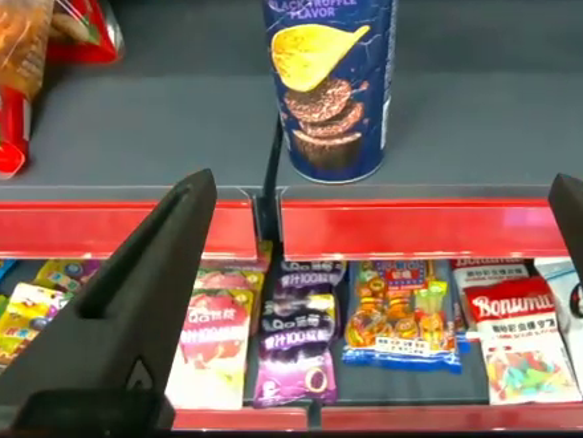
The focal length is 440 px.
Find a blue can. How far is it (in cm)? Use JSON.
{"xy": [326, 68], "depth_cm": 22.3}
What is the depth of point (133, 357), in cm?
7.6
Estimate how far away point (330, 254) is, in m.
0.281
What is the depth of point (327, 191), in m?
0.274
